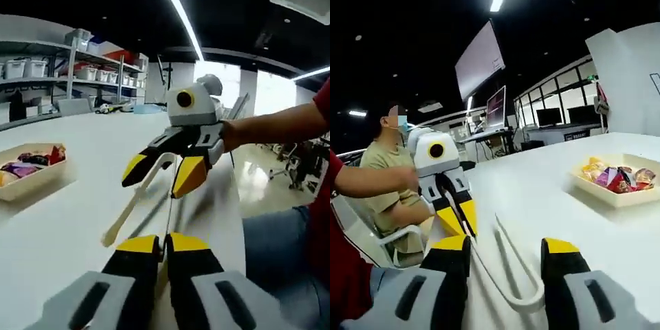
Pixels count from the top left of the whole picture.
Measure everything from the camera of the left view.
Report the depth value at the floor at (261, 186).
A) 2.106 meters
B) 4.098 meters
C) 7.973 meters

A) 2.106 meters

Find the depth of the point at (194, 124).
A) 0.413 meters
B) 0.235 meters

B) 0.235 meters

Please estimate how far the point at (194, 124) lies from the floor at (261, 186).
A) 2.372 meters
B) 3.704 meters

A) 2.372 meters

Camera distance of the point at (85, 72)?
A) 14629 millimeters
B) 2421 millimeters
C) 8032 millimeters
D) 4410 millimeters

B) 2421 millimeters

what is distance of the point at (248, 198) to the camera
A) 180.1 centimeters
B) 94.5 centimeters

A) 180.1 centimeters

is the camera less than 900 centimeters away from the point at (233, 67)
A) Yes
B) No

A) Yes

